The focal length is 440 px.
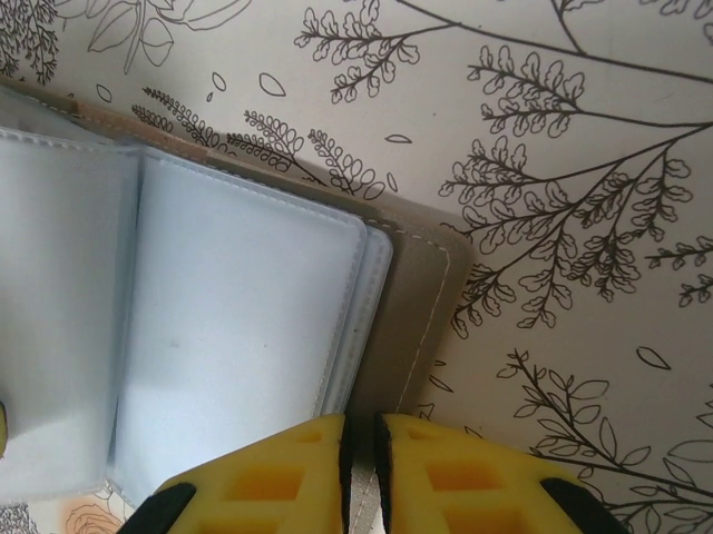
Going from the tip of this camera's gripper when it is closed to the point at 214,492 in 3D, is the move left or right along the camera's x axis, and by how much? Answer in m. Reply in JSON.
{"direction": "left", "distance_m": 0.022}

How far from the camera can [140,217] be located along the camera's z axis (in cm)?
10.0

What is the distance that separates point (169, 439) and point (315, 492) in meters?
0.065

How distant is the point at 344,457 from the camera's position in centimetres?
8.4

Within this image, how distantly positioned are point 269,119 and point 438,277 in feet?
0.156

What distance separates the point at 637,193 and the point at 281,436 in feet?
0.241

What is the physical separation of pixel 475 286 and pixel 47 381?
9.8 centimetres

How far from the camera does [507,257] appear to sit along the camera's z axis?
78mm

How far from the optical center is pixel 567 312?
0.251 ft

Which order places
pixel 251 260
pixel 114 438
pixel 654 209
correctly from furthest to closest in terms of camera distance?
pixel 114 438, pixel 251 260, pixel 654 209

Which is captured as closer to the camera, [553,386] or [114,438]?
[553,386]

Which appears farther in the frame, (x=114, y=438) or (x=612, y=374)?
(x=114, y=438)

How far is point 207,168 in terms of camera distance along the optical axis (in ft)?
0.300

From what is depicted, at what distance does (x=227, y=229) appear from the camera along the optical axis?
9.0 cm

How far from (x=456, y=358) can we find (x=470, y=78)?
0.170 ft

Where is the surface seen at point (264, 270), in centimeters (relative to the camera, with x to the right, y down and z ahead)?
(-1.9, 0.1, 8.8)

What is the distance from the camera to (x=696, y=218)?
0.067 m

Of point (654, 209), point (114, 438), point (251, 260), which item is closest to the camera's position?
point (654, 209)

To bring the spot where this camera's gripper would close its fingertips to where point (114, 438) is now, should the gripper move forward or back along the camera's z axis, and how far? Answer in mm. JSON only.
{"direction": "forward", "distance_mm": 28}

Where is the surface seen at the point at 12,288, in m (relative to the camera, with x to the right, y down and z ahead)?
(-0.071, 0.005, 0.088)

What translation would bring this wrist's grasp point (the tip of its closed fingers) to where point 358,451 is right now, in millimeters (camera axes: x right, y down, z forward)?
(-2, 5, 1)

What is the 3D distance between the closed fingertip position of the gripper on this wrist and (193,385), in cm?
4.2

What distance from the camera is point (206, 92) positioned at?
0.094m

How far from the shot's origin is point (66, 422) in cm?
10.6

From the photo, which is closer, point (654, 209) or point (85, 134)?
point (654, 209)

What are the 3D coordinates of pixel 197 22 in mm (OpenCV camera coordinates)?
(-35, -52, 92)
